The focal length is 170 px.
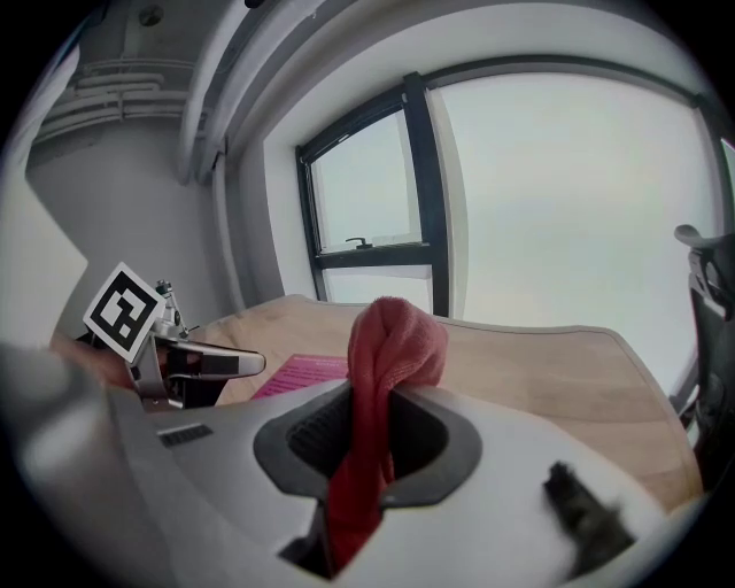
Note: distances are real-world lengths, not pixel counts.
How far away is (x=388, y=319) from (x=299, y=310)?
26.20 inches

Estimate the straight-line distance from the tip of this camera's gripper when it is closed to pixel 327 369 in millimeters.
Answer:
123

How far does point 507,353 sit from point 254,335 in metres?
0.674

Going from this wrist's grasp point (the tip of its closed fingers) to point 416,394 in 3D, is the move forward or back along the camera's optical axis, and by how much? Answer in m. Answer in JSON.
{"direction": "back", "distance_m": 0.025}

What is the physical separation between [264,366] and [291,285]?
1057 mm

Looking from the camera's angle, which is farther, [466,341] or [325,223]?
[325,223]

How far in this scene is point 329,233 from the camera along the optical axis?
47.67 inches

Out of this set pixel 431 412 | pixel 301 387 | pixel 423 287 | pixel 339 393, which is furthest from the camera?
pixel 423 287

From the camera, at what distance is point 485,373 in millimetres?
241

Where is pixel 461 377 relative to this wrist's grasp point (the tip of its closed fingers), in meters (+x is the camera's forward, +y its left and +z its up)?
(0.140, -0.151, -0.082)

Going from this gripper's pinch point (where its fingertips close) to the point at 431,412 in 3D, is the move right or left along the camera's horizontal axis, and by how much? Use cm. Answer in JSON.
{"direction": "right", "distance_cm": 3.3}

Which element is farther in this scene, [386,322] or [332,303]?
[332,303]

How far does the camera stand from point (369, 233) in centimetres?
101.2

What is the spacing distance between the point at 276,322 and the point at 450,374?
1.942 ft

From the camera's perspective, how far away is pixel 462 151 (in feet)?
1.909

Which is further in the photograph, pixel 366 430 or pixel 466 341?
pixel 466 341

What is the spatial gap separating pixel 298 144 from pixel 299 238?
72.3 centimetres

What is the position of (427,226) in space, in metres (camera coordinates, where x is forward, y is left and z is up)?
(0.695, -0.240, 0.285)

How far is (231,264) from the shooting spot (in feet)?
4.187

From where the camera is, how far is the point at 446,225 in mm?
649

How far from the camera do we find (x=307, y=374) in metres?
0.203

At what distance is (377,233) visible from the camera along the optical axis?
977 millimetres

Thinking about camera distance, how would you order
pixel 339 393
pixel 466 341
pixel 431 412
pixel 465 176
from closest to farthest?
pixel 431 412
pixel 339 393
pixel 466 341
pixel 465 176

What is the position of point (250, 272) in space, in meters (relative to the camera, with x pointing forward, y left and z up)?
(1.451, 1.142, 0.198)

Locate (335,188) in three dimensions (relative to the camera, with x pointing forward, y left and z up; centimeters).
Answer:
(104.4, 23.6, 69.8)

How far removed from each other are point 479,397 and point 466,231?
69.5 cm

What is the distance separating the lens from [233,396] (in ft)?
0.791
